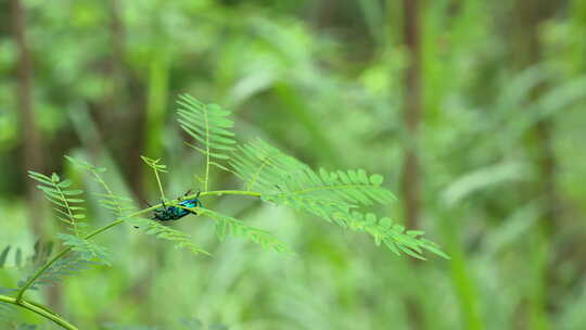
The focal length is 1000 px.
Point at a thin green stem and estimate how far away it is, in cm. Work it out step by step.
Pixel: (206, 150)
Opposite edges: (206, 106), (206, 190)
Apparent size = 190 - 106 = 84 px
Actual size: about 2.8 cm
Depth = focal length * actual size / apparent size = 1000 * 2.8 / 84 = 33.3 cm
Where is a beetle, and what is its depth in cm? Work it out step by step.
Pixel: (176, 210)
Opposite edges: (135, 226), (199, 200)
Apparent size = sqrt((199 - 135)^2 + (226 - 200)^2) = 69 px
Actual size: about 2.3 cm
Depth = focal length * actual size / apparent size = 1000 * 2.3 / 69 = 33.3 cm
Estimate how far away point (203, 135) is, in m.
0.342
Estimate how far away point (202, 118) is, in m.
0.344
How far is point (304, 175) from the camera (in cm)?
33.5
